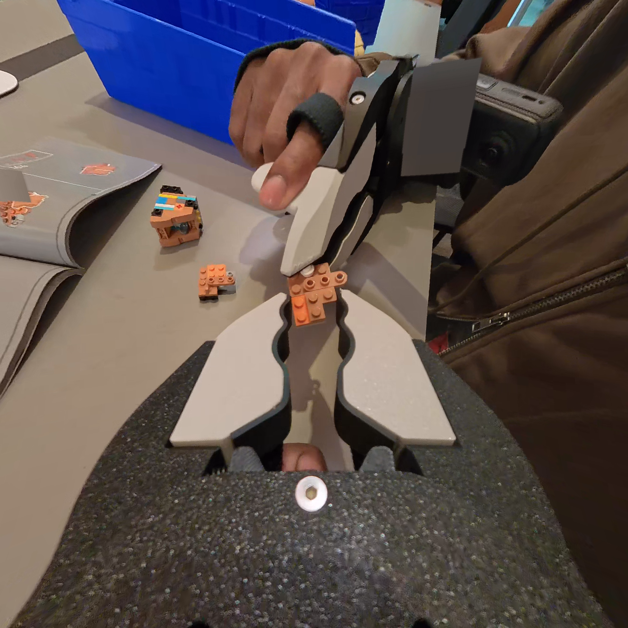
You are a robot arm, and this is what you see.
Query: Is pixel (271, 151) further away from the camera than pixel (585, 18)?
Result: no
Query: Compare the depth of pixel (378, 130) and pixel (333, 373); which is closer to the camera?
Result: pixel (378, 130)
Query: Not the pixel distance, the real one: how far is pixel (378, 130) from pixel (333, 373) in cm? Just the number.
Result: 17.5
